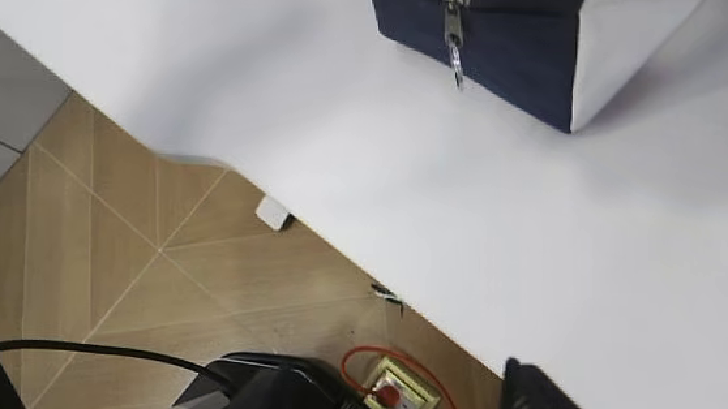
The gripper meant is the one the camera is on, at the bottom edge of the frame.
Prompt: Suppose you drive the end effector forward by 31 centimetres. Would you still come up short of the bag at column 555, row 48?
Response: No.

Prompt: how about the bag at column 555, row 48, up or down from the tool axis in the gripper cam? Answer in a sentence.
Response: Pointing the TCP at the bag at column 555, row 48 means moving it in the image up.

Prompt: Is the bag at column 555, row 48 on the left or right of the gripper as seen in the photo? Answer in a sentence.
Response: Measured against the claw, the bag at column 555, row 48 lies right.

